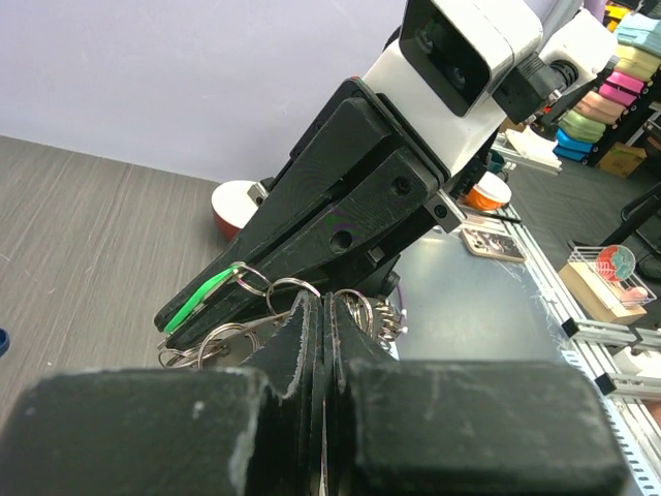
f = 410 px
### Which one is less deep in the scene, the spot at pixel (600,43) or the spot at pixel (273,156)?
spot at pixel (600,43)

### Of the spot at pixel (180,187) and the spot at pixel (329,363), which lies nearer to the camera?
spot at pixel (329,363)

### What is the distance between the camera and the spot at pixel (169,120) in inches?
26.7

